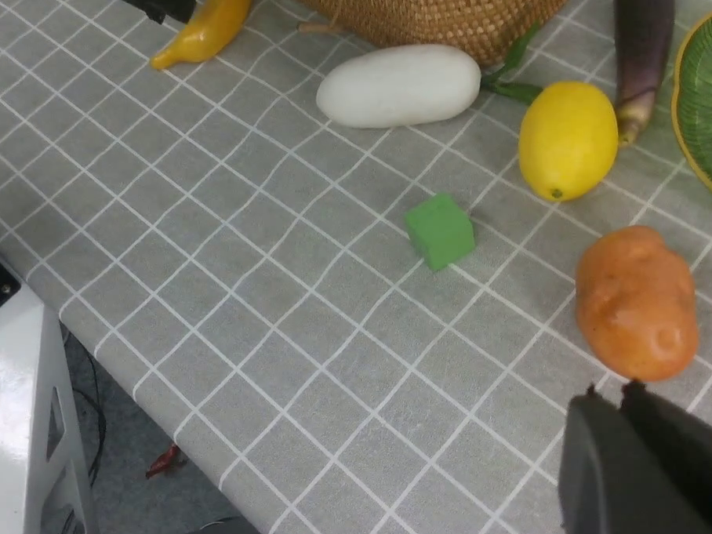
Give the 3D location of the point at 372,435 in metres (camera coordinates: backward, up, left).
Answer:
(-0.462, -0.110, -0.011)

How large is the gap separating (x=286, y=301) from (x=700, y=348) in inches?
10.88

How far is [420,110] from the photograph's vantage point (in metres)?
0.553

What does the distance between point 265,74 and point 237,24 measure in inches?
2.15

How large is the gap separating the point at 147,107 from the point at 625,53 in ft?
1.315

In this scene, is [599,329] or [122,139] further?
[122,139]

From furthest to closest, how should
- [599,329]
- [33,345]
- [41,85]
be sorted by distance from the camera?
[41,85], [33,345], [599,329]

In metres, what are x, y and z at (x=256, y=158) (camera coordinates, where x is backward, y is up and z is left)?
(-0.589, 0.091, 0.082)

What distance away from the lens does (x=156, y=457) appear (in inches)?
51.00

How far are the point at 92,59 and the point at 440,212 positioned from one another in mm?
396

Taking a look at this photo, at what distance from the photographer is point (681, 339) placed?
1.358ft

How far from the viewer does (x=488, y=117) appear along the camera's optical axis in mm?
572

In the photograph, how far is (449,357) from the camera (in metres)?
0.479

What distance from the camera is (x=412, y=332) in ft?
1.613

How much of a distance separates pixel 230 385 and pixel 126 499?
2.965ft

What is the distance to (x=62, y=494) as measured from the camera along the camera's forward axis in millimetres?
605

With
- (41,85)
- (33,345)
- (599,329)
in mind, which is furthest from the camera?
(41,85)

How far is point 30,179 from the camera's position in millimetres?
618

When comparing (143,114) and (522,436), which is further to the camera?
(143,114)

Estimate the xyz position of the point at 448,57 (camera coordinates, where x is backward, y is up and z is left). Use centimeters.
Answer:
(-54.3, 15.8, -6.9)

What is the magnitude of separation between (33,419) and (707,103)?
55.2 cm

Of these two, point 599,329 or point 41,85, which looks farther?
point 41,85

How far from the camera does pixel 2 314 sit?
568 millimetres
